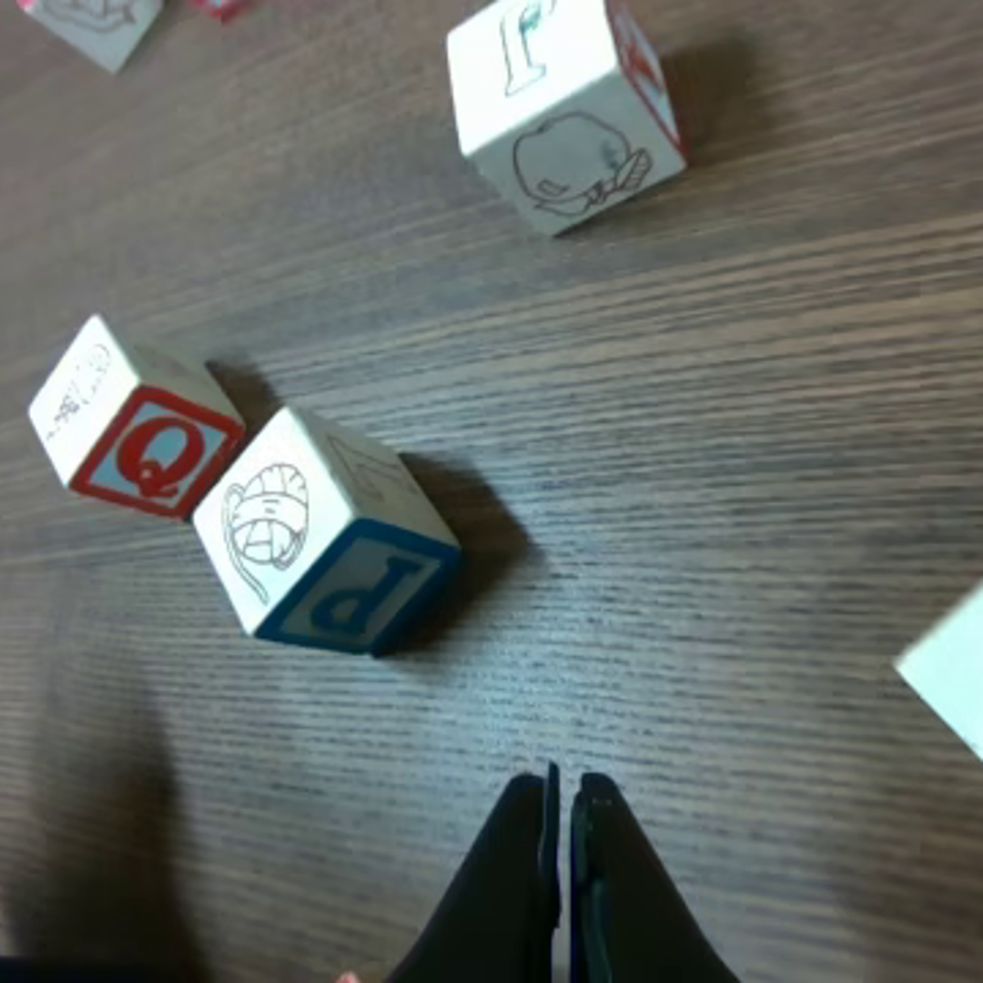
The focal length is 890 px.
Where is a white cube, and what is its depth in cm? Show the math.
Pixel: (137, 421)
Opposite edges: (99, 496), (168, 356)
Size in pixels = √((168 - 99)² + (496 - 356)²) = 156 px
Physical size ≈ 3.4 cm
Distance from the camera = focal length × physical size / size in pixels = 890 × 3.4 / 156 = 19.4 cm
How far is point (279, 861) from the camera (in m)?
0.168
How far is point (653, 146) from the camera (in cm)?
15.4
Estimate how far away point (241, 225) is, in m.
0.229
